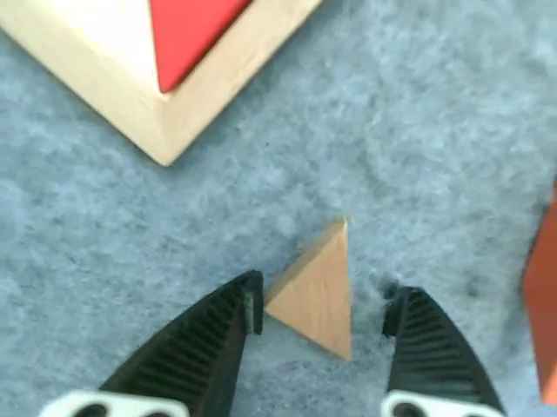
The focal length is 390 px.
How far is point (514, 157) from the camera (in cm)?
10.0
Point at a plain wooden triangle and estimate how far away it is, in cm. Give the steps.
Location: (318, 291)
Opposite edges: (270, 287), (350, 287)
Apparent size = 350 - 270 = 80 px
Real size ≈ 2.3 cm
Distance from the camera = focal length × real size / apparent size = 390 × 2.3 / 80 = 11.2 cm
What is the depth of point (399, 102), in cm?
9.5
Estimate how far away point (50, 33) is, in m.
0.086
